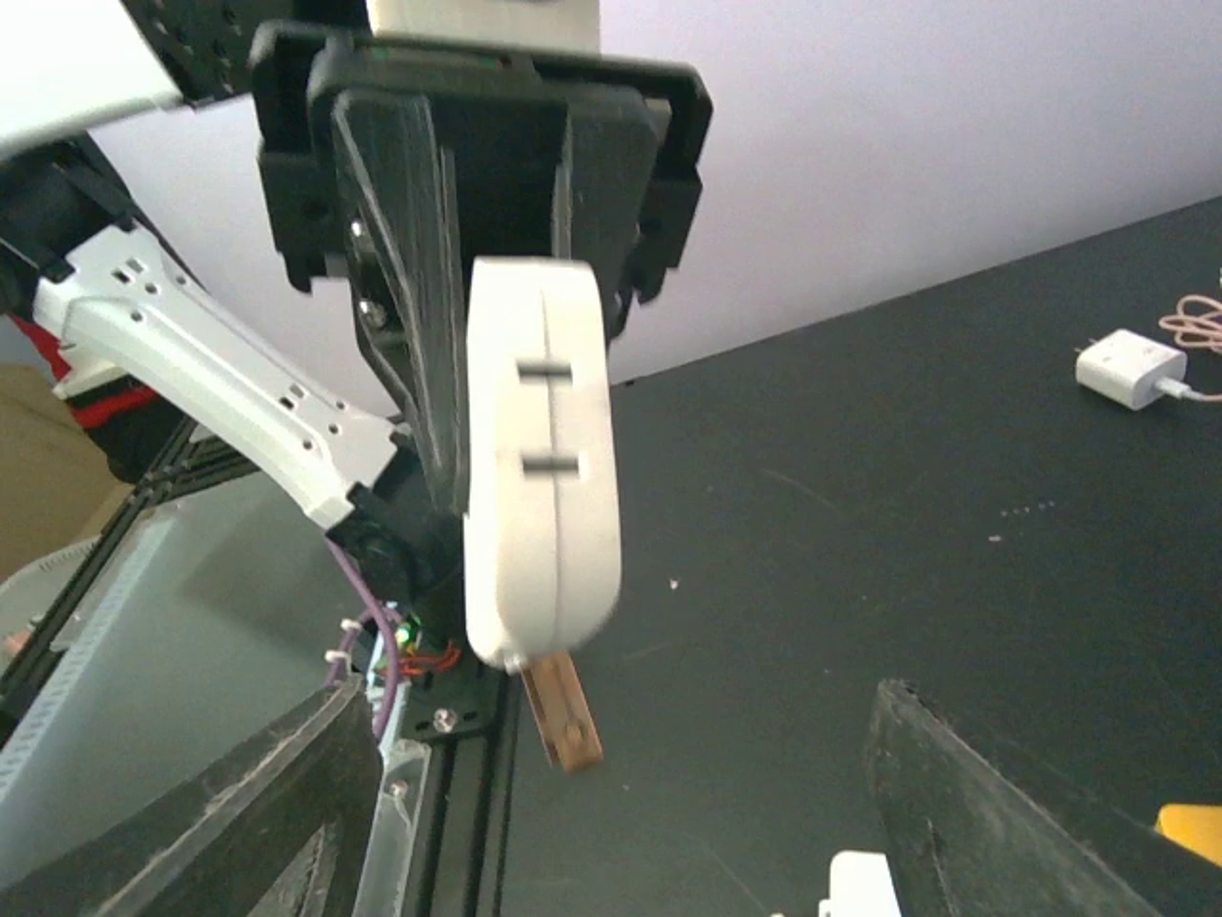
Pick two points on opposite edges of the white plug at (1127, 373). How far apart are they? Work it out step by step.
Real span ≈ 4.4 cm
Opposite edges: (1116, 401), (1142, 337)
Span in the image = √((1142 - 1116)² + (401 - 337)²) = 69 px
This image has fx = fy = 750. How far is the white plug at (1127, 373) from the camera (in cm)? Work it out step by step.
Distance from the camera = focal length × real span / span in the image = 750 × 4.4 / 69 = 47.8 cm
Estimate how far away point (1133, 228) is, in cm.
60.4
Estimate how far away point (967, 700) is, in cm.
38.1
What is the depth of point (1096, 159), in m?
0.640
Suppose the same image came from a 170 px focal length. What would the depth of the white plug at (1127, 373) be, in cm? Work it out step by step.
Distance from the camera = focal length × real span / span in the image = 170 × 4.4 / 69 = 10.8 cm
